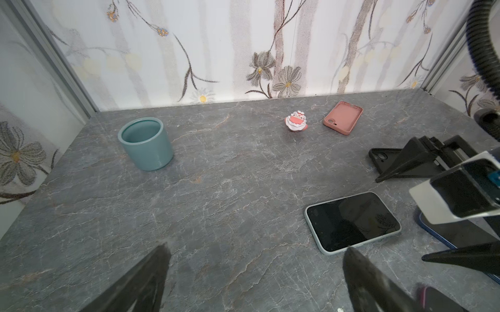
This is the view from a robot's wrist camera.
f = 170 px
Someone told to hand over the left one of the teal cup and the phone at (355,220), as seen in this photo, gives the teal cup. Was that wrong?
No.

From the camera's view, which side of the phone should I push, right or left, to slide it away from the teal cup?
Left.

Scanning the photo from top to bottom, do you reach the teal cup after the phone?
No.

